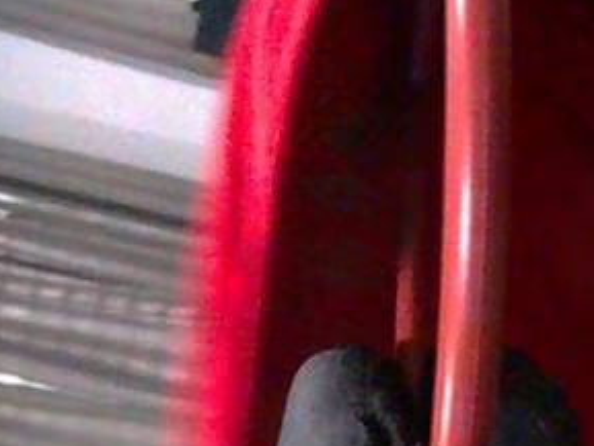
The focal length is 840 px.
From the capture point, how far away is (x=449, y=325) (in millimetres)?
64

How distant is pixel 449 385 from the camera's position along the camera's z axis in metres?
0.06

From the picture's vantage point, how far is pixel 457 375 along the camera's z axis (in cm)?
6.3

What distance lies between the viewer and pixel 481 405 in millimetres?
63

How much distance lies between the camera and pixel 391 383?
2.99 inches

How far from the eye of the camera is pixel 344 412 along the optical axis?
0.07 metres

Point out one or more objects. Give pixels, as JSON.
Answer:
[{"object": "hanger", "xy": [469, 188]}]

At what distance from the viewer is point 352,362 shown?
0.08 metres
